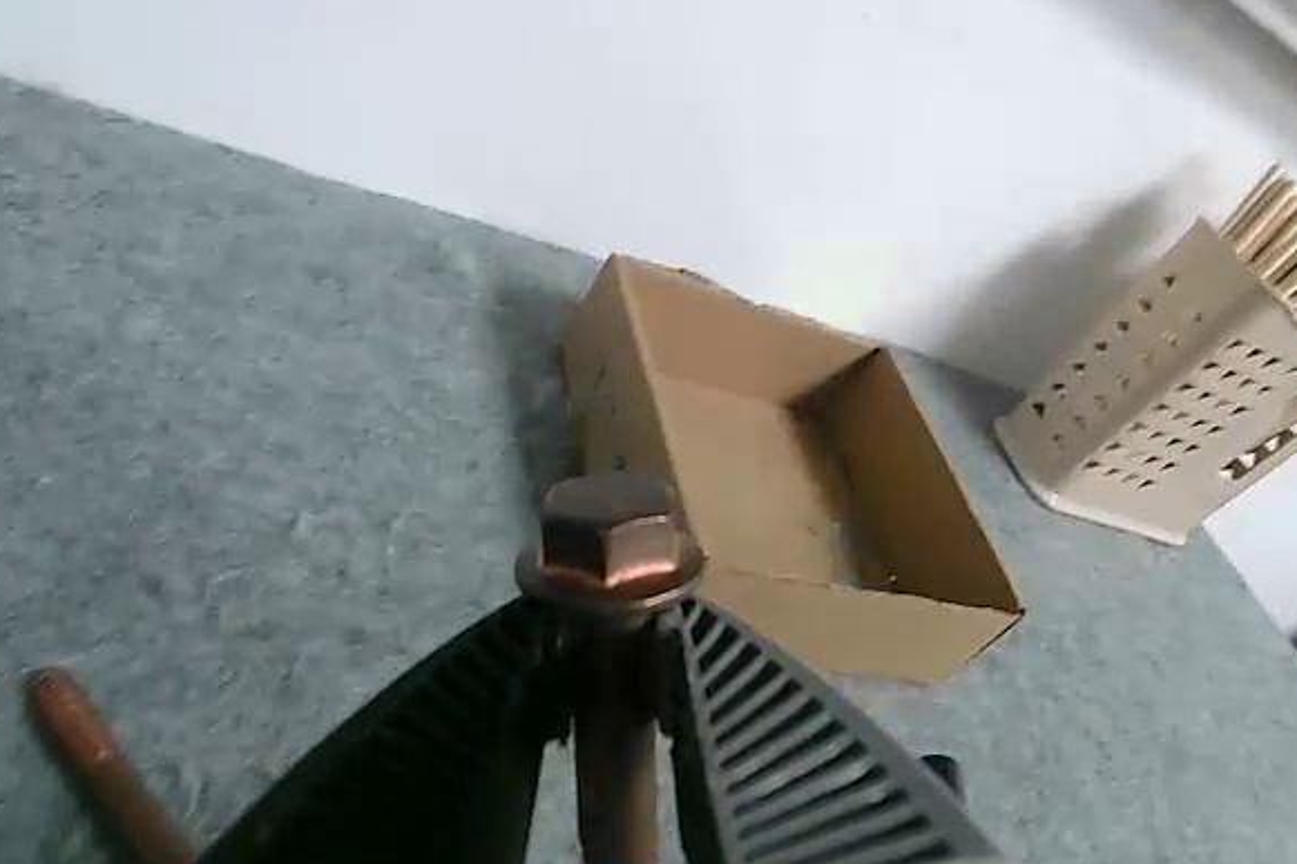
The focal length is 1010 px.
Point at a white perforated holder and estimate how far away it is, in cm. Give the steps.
Pixel: (1193, 380)
Edge pixels: (1074, 515), (1288, 300)
Span in pixels = sqrt((1288 - 1074)^2 + (515 - 300)^2) = 303 px
Actual span ≈ 15.5 cm
Distance from the camera = focal length * actual span / span in pixels = 1010 * 15.5 / 303 = 51.7 cm
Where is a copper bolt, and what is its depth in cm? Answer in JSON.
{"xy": [610, 550], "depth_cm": 10.3}
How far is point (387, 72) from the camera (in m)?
0.40
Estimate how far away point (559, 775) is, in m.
0.29
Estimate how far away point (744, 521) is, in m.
0.41
